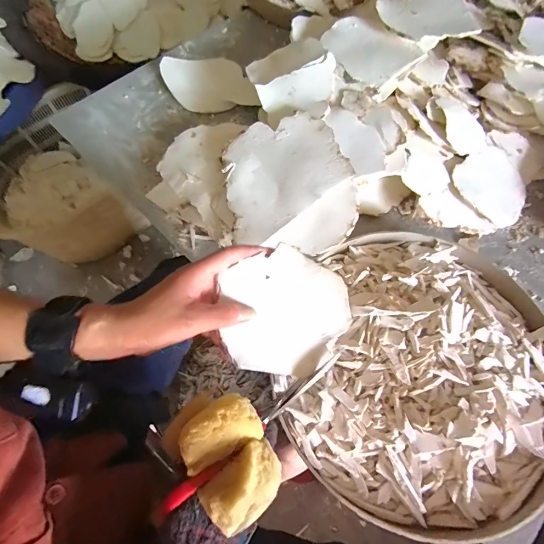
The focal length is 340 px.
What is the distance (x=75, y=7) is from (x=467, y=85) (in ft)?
3.910

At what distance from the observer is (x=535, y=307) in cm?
37.8

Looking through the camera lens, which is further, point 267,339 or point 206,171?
point 206,171

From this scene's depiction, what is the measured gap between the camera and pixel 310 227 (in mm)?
392

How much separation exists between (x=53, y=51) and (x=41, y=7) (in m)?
0.272

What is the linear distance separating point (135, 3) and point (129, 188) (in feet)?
2.791

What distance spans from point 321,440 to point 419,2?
2.136 ft

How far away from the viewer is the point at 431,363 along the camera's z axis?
344 mm

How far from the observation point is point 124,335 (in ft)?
0.883

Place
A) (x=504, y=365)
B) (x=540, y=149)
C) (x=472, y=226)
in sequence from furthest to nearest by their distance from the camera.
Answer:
(x=540, y=149) > (x=472, y=226) > (x=504, y=365)

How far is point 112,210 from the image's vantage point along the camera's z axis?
2.983ft

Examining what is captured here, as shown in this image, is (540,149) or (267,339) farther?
(540,149)

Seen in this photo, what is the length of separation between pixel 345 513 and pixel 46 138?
1326 millimetres

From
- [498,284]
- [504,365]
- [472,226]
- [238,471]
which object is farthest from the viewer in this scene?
[472,226]

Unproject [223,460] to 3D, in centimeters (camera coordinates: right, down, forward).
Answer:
(-3.4, 13.4, 23.9)

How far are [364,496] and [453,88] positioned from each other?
0.569 m

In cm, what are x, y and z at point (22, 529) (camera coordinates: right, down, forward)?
(-14.6, 15.1, 19.7)

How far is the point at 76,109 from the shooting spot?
1.813ft

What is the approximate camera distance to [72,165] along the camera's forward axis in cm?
107.5

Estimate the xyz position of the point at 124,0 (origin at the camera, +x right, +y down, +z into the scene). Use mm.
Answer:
(-435, -803, 994)

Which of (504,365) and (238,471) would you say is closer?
(238,471)

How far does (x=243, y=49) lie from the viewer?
24.77 inches

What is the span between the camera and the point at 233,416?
238 mm
